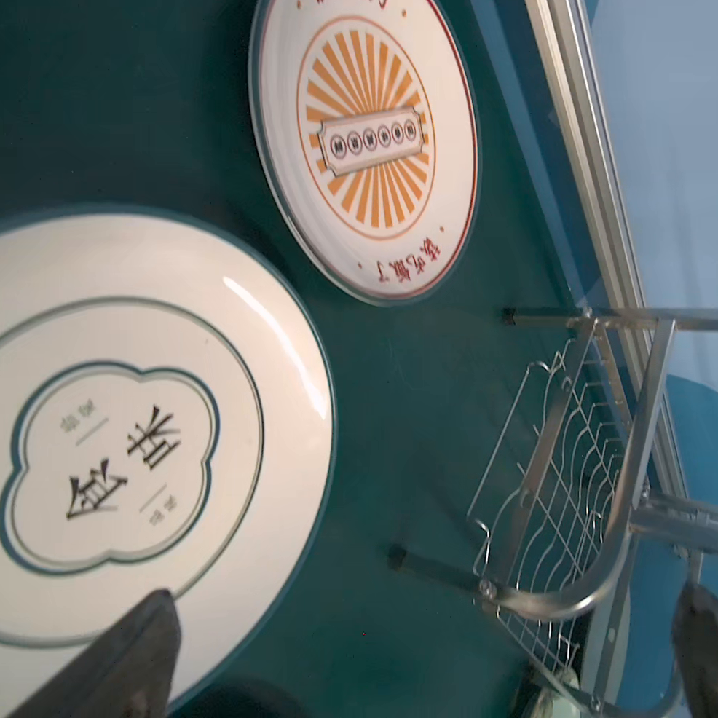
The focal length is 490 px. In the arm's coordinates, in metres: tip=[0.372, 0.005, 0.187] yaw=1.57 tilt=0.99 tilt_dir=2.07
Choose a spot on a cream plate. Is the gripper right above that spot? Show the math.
Cream plate: pixel (360, 88)
Spot straight below the gripper: (92, 442)
Offset right in the image ~ 0.147 m
Offset up in the image ~ 0.170 m
Image right, in the arm's axes = (cos(yaw), sin(yaw)) = (cos(1.57), sin(1.57)) = (0.001, 1.000)
Image up, in the arm's axes = (-sin(yaw), cos(yaw)) = (-1.000, 0.001)
Move = offset right * image right + offset up * image up = 0.147 * (0.001, 1.000) + 0.170 * (-1.000, 0.001) = (-0.170, 0.147) m
New position = tip + move = (0.372, 0.005) + (-0.170, 0.147) = (0.202, 0.152) m
Length of the move = sqrt((-0.170)**2 + 0.147**2) = 0.225 m
Lined up (within 0.02 m)? 0.225 >= 0.02, so no
